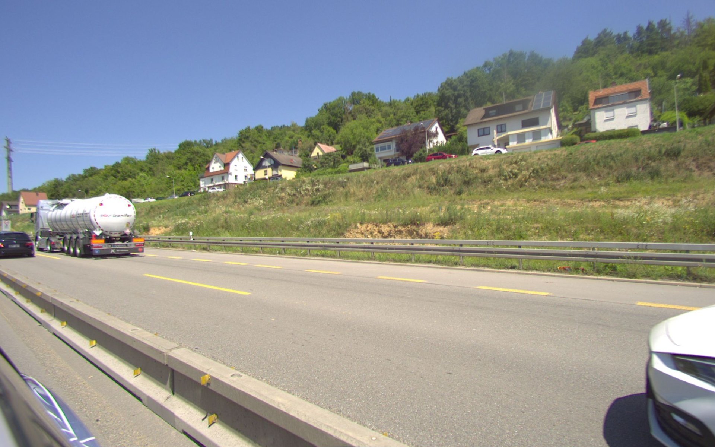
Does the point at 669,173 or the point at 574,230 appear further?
the point at 669,173

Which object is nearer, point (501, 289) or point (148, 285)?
point (501, 289)

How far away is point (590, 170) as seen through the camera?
32.5 metres

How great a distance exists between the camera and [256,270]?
43.0ft

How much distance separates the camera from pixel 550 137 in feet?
184

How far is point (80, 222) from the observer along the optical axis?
67.3 feet

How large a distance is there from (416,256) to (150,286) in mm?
10964

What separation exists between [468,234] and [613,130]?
44899 millimetres

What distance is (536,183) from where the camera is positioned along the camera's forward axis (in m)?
34.1

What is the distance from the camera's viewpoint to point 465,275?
10.7 metres

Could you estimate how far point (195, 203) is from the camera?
63453mm

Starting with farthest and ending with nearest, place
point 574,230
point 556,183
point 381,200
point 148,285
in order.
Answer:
point 381,200 → point 556,183 → point 574,230 → point 148,285

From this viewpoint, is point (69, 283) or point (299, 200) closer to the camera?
point (69, 283)

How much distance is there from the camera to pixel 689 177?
27591mm

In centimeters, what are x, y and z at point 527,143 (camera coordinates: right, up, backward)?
(2478, 1076, -5241)

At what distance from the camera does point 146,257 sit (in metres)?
20.8

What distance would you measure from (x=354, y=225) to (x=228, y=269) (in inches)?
438

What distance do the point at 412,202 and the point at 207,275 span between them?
28.3 m

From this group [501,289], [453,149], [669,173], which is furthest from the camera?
[453,149]

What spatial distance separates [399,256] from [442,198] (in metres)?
21.3

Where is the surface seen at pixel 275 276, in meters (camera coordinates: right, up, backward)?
(-2.37, -1.62, -11.49)

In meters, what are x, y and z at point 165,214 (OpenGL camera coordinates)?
(-33.68, 1.38, -67.30)

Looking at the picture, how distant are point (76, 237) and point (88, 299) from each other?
15.5 meters
